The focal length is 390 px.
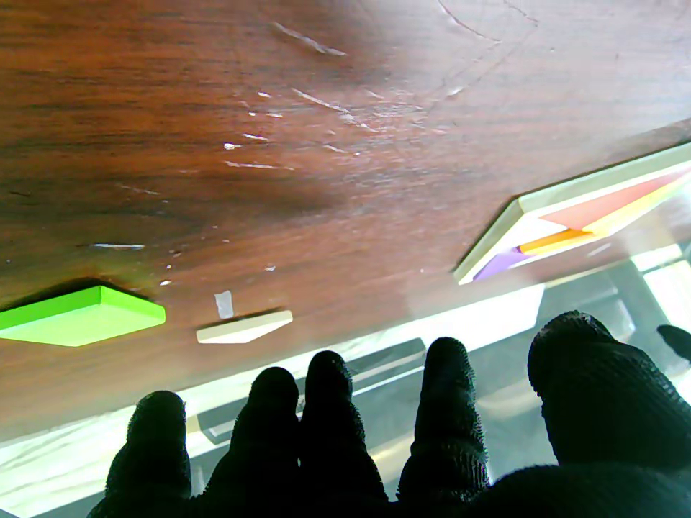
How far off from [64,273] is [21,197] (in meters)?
0.052

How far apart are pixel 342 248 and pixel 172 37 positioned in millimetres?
151

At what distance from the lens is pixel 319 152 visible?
127 millimetres

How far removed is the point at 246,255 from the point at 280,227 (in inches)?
1.04

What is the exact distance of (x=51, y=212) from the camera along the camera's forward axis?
11.0 cm

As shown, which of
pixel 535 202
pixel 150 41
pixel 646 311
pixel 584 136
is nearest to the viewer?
pixel 150 41

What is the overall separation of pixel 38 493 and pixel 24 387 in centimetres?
32.2

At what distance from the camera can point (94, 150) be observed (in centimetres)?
9.4

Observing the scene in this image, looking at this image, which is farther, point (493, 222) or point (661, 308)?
point (661, 308)

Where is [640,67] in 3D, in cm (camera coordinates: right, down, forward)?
(10.6, -6.9, 14.4)

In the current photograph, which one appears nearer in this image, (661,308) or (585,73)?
(585,73)

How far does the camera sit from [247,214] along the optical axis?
148mm

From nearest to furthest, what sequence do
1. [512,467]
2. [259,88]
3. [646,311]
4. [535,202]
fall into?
[259,88], [535,202], [512,467], [646,311]

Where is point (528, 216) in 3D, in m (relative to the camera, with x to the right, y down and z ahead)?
(0.109, -0.025, 0.238)

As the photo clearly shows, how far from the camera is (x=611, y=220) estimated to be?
0.332 metres

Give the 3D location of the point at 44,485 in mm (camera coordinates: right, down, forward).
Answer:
(-380, 286, 477)

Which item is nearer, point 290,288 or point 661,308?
point 290,288

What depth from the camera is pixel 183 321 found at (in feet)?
0.817

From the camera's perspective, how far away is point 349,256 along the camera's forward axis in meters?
0.235

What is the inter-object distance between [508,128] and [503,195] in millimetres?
77

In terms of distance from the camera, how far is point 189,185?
0.120m

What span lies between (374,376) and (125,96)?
610 mm

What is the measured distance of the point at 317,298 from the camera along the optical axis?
0.306 meters
